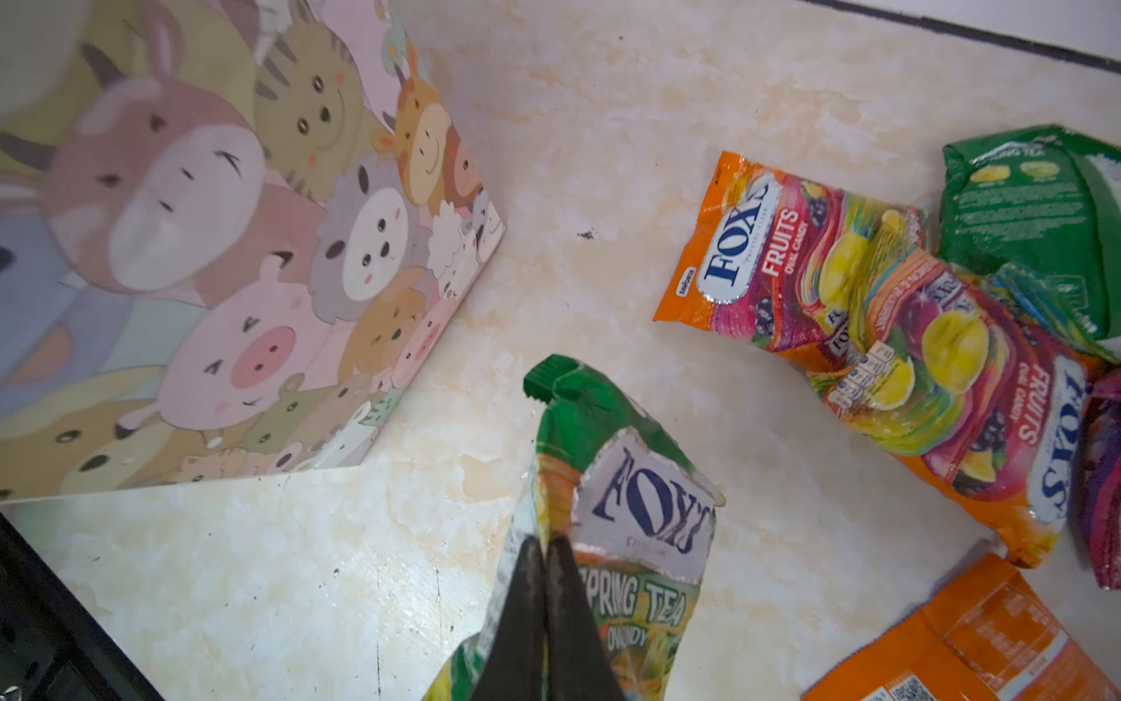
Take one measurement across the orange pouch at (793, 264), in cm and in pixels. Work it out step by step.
Actual size ≈ 11.5 cm
Edge pixels: (766, 349), (819, 184)
Size in pixels = √((819 − 766)² + (349 − 184)²) = 173 px
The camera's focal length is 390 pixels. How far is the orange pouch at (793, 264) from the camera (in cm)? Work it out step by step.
Depth = focal length × actual size / size in pixels = 390 × 11.5 / 173 = 25.9 cm
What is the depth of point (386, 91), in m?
0.158
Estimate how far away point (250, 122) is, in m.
0.115
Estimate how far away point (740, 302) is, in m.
0.264
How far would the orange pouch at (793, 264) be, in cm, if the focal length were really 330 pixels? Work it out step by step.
Depth = focal length × actual size / size in pixels = 330 × 11.5 / 173 = 21.9 cm
